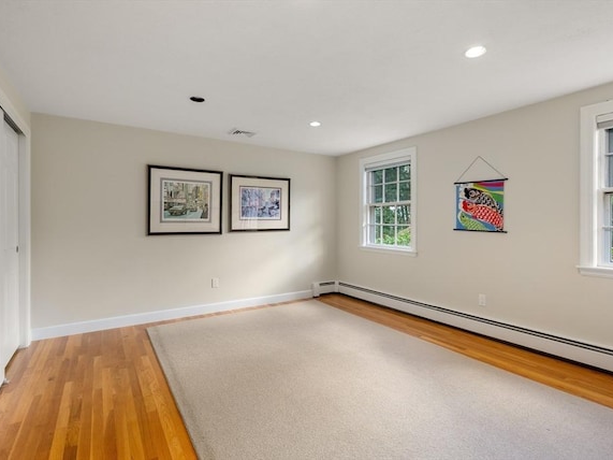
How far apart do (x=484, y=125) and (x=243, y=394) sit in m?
3.56

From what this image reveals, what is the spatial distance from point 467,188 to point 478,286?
3.64 ft

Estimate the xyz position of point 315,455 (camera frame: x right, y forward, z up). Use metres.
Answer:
(0.05, 1.77, -1.20)

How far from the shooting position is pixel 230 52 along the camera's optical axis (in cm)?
227

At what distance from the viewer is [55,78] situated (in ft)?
8.82

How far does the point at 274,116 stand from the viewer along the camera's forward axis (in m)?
3.62

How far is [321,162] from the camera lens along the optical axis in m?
5.61

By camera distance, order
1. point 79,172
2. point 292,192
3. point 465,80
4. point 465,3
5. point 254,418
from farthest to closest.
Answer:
point 292,192 → point 79,172 → point 465,80 → point 254,418 → point 465,3

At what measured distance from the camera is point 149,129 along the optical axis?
410 centimetres

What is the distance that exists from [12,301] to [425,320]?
14.3 ft

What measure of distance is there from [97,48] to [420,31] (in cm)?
211

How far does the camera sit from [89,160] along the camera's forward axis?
3753mm

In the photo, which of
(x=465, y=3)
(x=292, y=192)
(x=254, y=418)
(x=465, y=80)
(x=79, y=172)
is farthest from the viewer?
(x=292, y=192)

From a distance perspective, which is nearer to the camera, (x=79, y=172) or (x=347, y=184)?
(x=79, y=172)

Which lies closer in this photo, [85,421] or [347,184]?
[85,421]

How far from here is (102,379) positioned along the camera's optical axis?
2616 millimetres

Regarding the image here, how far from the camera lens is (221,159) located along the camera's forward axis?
461 centimetres

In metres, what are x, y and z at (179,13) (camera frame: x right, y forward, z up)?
(-0.71, 1.86, 1.21)

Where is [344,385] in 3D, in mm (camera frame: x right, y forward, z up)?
(284, 2522, -1176)

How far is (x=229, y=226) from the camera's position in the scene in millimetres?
4678

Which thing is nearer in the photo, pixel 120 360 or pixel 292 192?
pixel 120 360

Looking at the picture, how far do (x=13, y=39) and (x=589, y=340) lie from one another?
4.87 metres

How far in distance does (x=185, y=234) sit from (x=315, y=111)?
2.29 m
